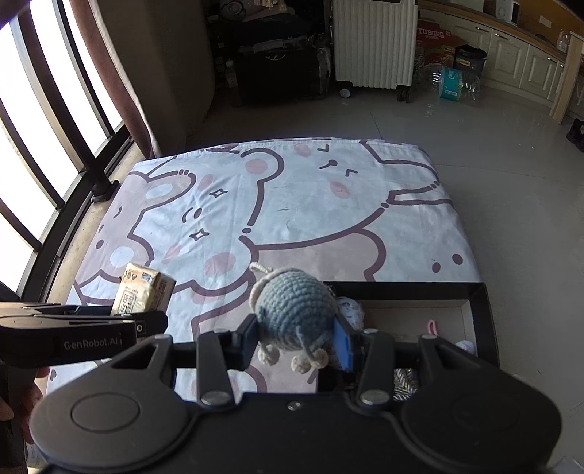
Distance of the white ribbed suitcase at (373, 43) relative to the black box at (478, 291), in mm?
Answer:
roughly 1096 mm
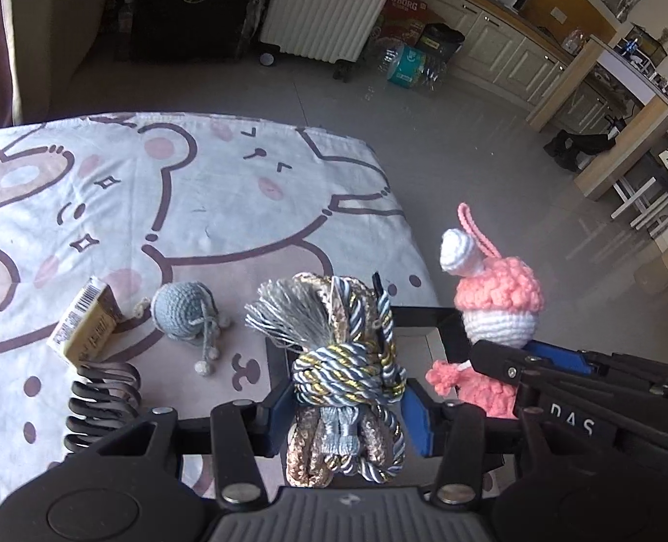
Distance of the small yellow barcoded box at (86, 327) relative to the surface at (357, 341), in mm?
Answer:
roughly 252 mm
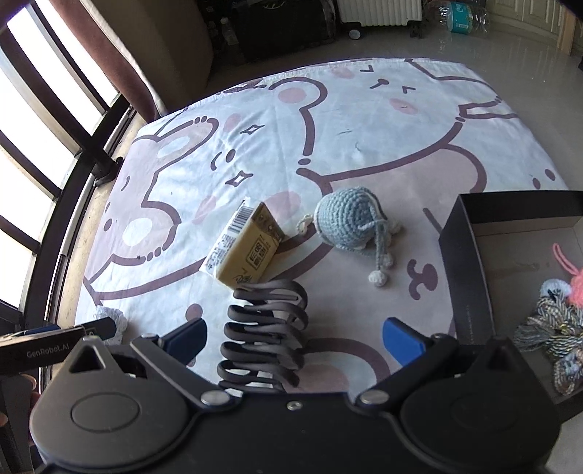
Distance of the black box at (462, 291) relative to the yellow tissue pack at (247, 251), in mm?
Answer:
roughly 180 mm
